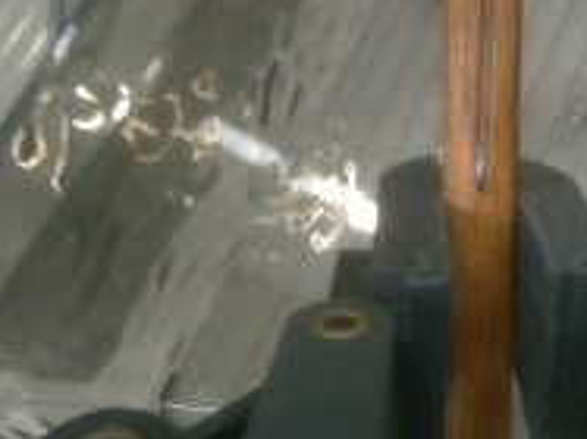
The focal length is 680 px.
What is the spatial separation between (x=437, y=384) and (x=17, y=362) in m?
0.10

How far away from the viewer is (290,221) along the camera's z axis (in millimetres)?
202

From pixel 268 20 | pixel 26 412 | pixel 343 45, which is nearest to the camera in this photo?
pixel 26 412

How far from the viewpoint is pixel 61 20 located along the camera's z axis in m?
0.25

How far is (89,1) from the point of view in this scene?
0.15m

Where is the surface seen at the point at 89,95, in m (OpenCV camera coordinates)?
(-0.044, -0.028, 0.159)

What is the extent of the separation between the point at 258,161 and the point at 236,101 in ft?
0.08

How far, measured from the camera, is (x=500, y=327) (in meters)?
0.09

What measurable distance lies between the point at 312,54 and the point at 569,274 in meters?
0.14

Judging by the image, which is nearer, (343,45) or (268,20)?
(268,20)

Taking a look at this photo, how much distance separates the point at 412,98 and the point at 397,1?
3.6 cm

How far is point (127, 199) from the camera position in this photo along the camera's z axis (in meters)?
0.15

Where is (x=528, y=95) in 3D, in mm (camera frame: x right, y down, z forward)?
(70, -37, 194)

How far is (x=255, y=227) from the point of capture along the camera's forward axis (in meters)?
0.20

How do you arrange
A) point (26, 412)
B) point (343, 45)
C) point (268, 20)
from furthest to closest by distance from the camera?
point (343, 45) → point (268, 20) → point (26, 412)

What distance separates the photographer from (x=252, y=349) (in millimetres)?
195

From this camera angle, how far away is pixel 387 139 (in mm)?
203

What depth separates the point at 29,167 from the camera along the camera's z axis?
0.15 m

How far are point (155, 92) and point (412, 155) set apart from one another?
8.4cm

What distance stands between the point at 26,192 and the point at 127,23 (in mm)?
43

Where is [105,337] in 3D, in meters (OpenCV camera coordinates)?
(-0.040, 0.025, 0.162)

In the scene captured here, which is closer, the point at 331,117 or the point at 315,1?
the point at 315,1
